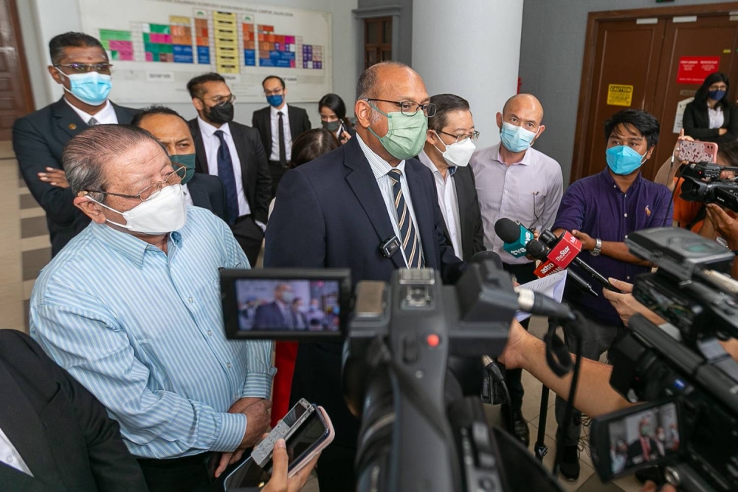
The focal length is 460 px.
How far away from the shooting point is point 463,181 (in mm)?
2164

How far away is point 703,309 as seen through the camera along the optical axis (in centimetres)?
70

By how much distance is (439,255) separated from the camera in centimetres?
162

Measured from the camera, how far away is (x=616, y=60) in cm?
476

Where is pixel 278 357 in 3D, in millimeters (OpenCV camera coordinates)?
(-318, 390, 1607)

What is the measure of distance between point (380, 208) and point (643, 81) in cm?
460

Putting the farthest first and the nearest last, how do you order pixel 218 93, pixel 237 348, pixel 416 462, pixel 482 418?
1. pixel 218 93
2. pixel 237 348
3. pixel 482 418
4. pixel 416 462

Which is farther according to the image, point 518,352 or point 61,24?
point 61,24

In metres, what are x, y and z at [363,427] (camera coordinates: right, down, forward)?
(-0.01, 0.20, 0.51)

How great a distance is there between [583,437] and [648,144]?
1.37 metres

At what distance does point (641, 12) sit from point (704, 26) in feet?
1.80

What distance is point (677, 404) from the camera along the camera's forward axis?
0.74 m

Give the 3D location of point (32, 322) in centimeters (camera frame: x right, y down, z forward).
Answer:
(-75, 17, 102)

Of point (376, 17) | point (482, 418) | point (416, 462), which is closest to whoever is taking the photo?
point (416, 462)

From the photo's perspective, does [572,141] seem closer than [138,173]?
No

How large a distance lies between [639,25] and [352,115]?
384cm

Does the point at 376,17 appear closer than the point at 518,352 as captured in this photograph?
No

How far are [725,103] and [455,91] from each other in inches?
94.9

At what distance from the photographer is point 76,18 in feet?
14.9

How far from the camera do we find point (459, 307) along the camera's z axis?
544 millimetres

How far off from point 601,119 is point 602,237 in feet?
12.0

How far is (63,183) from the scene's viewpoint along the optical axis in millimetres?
1951

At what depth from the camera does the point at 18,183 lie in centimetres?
589
